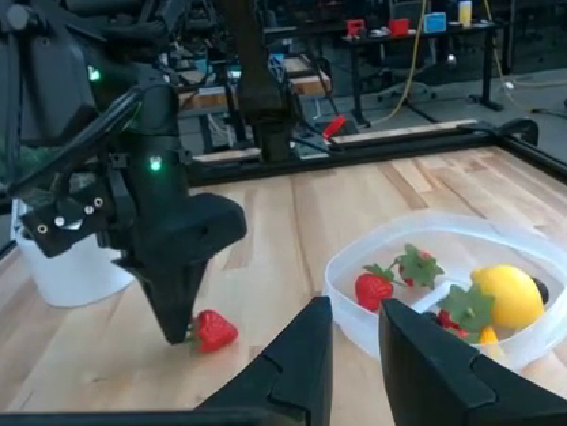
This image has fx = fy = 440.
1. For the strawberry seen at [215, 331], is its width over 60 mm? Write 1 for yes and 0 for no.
0
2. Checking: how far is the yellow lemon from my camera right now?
I'd estimate 320 mm.
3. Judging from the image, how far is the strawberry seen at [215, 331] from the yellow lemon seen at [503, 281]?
The distance is about 223 mm.
